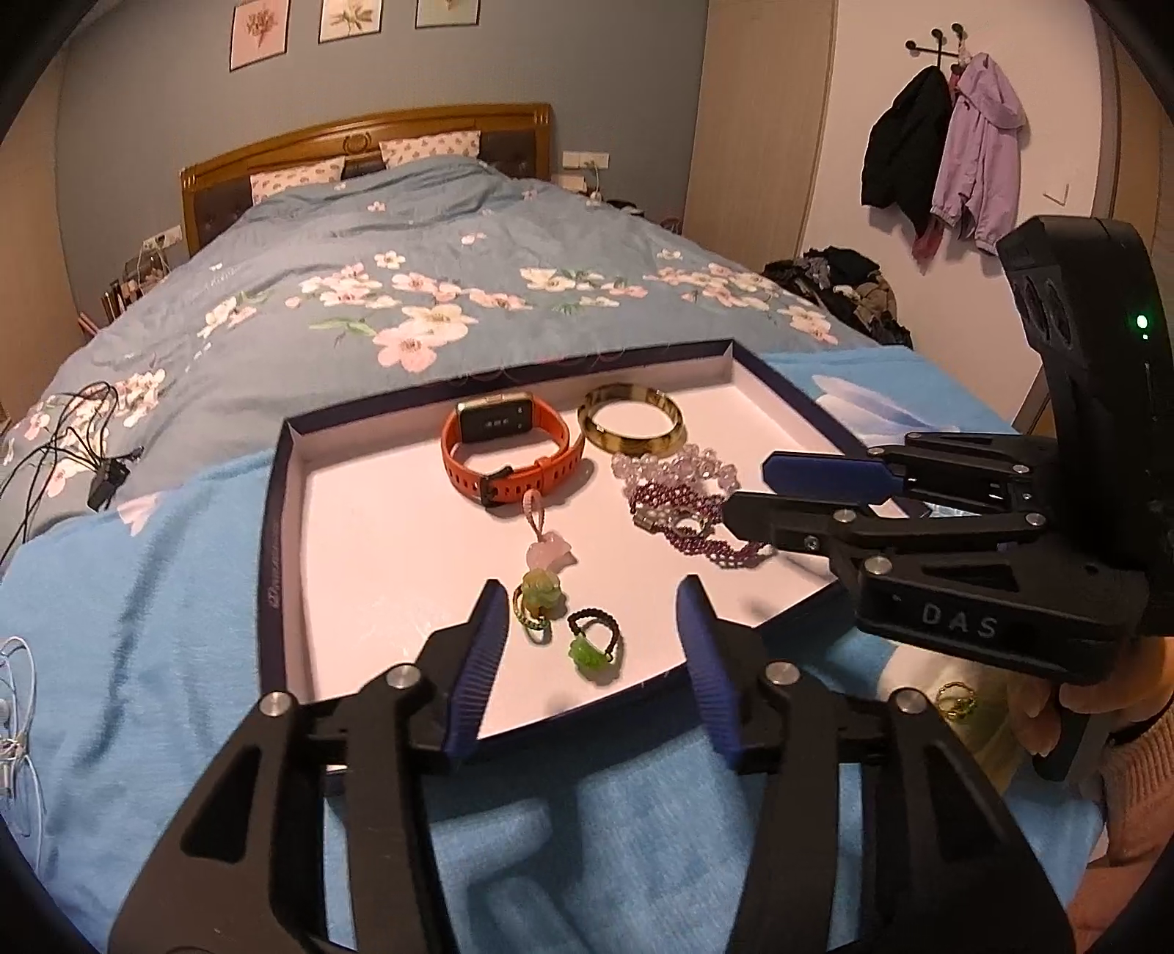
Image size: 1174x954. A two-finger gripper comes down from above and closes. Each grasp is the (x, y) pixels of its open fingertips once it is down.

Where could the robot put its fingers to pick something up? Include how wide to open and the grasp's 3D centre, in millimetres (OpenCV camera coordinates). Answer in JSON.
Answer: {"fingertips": [[570, 693], [600, 757]], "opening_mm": 25, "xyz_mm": [-2, 82, 132]}

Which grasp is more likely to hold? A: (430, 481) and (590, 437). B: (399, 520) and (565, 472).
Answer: A

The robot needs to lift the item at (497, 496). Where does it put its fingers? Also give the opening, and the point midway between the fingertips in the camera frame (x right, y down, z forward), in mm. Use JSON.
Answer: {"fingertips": [[437, 487], [592, 444]], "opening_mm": 84, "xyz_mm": [-37, -5, 224]}

